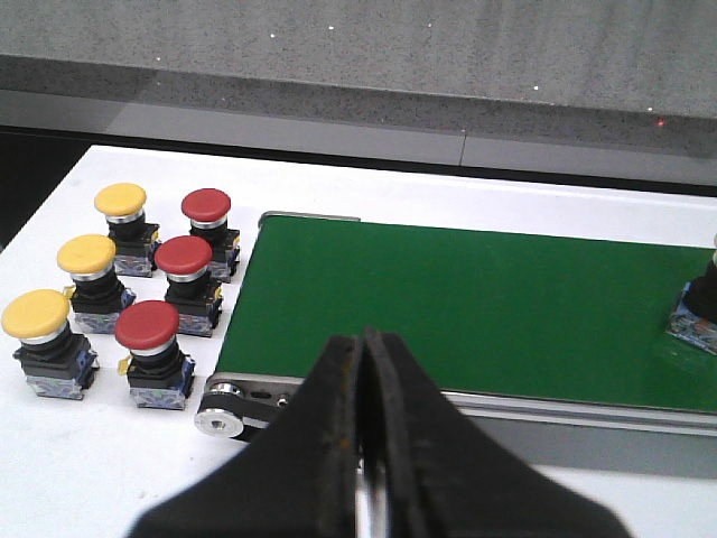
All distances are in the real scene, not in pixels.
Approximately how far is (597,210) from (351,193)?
25.5 centimetres

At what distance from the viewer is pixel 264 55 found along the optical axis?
1.934 feet

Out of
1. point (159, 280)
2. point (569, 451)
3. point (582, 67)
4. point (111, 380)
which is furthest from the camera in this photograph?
point (582, 67)

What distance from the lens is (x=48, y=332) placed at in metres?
0.34

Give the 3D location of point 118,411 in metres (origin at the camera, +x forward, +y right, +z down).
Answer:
(0.376, -0.164, 0.114)

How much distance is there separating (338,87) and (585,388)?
36.2 cm

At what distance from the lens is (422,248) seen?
41.2 centimetres

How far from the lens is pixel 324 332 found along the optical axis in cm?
34.7

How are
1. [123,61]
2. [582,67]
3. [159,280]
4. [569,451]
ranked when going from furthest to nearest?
[582,67] > [123,61] > [159,280] > [569,451]

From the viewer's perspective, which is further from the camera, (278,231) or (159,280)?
(159,280)

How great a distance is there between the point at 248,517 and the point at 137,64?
58.4 centimetres

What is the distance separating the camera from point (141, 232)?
45.1cm

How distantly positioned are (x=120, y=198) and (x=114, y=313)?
88mm

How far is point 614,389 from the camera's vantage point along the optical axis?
0.33 meters

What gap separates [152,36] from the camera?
613 mm

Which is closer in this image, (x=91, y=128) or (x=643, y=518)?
(x=643, y=518)

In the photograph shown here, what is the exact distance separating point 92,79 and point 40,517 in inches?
16.63

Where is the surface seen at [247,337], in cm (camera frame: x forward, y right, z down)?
(34.1, -7.0, 5.8)

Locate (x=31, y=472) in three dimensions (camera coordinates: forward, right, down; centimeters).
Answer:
(34.0, -20.2, 14.1)

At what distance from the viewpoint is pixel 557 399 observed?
12.59 inches

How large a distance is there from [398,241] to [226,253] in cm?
14.2

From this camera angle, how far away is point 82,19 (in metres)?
0.65

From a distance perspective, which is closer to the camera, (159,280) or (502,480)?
(502,480)
